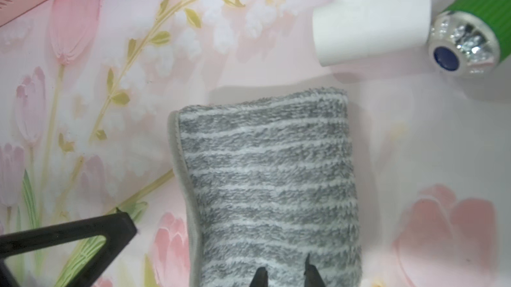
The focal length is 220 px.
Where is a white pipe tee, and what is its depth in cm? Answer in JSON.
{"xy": [370, 21], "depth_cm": 12.0}
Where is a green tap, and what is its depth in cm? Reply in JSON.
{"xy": [494, 15], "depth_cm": 9.8}
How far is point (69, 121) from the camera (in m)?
0.277
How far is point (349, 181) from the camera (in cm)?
12.9
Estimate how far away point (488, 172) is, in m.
0.127
